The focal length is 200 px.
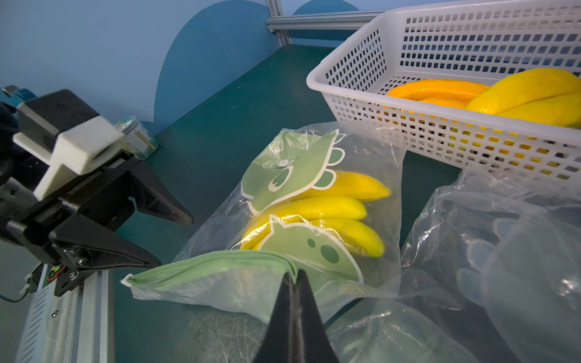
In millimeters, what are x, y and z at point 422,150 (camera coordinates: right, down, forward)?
(187, -32, 285)

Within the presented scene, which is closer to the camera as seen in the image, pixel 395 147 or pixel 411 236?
pixel 411 236

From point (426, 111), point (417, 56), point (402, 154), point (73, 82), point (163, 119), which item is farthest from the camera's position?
point (163, 119)

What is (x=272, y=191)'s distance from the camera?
26.6cm

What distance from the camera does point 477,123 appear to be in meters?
0.193

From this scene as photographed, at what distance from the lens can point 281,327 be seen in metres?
0.065

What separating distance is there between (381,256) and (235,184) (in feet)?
0.910

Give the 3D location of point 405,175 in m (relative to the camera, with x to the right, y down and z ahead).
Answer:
(0.165, 0.001, 0.288)

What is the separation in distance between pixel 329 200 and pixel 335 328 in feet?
0.381

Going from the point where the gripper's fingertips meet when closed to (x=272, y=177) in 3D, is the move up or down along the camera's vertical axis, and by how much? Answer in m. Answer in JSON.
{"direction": "up", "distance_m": 0.047}

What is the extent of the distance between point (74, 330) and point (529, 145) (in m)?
0.590

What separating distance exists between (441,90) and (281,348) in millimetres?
381

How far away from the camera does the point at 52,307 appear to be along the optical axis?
332mm

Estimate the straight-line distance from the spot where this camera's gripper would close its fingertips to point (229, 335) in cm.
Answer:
19.2

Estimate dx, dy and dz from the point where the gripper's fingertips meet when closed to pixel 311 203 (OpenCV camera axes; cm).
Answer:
(2.5, -2.1, 13.2)

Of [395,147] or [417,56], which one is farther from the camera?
[417,56]

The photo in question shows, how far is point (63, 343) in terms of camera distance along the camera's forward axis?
0.285 m

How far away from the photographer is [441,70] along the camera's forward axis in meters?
0.374

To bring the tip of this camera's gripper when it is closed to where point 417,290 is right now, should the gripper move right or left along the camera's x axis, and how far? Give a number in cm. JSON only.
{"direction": "right", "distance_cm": 12.1}

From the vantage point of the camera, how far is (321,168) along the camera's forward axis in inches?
9.38

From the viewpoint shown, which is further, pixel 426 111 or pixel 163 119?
pixel 163 119

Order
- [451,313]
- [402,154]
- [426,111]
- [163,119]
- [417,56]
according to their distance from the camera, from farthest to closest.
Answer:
1. [163,119]
2. [417,56]
3. [402,154]
4. [426,111]
5. [451,313]

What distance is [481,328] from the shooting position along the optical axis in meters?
0.171

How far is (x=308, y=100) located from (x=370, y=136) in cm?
26.5

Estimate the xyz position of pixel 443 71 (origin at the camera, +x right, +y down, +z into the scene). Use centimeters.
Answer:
(28.2, -17.6, 37.1)

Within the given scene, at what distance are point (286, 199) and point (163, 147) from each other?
1.696 feet

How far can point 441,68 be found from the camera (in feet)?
1.239
